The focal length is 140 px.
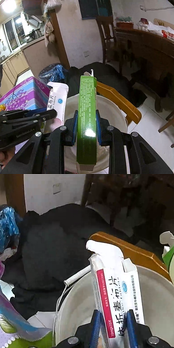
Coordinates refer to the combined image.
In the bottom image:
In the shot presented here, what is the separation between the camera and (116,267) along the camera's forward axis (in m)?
0.13

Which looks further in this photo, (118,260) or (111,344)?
(118,260)

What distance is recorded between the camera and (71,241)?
2.605ft

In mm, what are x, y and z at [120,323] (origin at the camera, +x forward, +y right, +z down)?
(104, 27, 53)

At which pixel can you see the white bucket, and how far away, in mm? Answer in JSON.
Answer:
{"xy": [159, 291], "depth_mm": 256}

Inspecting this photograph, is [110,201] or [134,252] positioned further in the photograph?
[110,201]

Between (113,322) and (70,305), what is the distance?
0.345 feet

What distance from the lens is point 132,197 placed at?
52.69 inches

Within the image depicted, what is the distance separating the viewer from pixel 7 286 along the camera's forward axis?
78.4cm

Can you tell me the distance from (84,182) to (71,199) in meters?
0.22

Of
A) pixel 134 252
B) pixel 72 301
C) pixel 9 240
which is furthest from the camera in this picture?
pixel 9 240

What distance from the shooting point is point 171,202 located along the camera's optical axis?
1.758ft

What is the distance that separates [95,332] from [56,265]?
66.4 centimetres

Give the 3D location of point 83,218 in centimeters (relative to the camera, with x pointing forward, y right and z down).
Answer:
(105.3, -3.6, -33.3)

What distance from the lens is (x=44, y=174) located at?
873 mm

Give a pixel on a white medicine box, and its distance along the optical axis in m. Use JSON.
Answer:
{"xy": [116, 304], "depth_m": 0.110}

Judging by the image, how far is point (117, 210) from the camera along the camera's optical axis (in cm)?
117.8

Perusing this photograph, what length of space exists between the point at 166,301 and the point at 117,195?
3.535ft

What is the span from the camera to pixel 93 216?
1.12 metres
